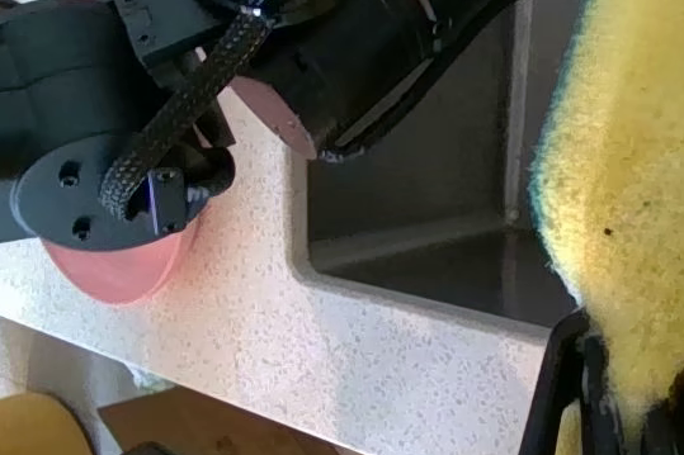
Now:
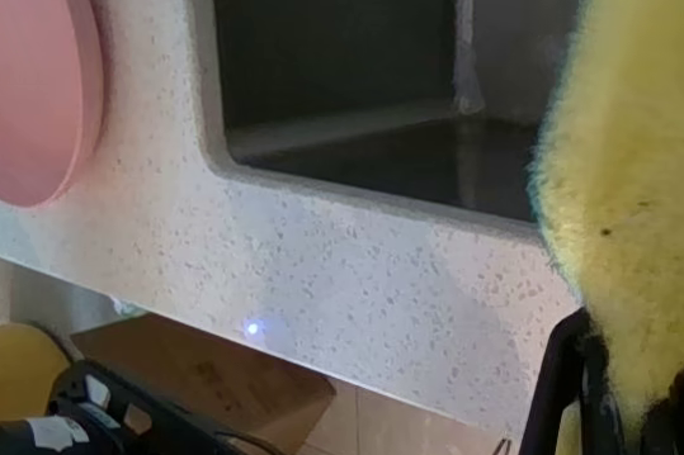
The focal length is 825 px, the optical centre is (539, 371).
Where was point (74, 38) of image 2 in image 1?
hidden
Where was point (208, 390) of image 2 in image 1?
out of view
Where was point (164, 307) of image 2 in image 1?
[232, 396]
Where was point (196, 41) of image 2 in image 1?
[289, 167]
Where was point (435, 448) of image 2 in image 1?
out of view
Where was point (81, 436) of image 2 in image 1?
out of view
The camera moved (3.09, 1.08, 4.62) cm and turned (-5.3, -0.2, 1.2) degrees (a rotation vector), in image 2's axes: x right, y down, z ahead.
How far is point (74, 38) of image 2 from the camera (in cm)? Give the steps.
Same point in image 1: hidden, so can't triangulate
Depth ≈ 44.3 cm
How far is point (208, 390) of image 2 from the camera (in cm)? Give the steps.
Same point in image 1: out of view, so can't triangulate
Depth ≈ 159.1 cm
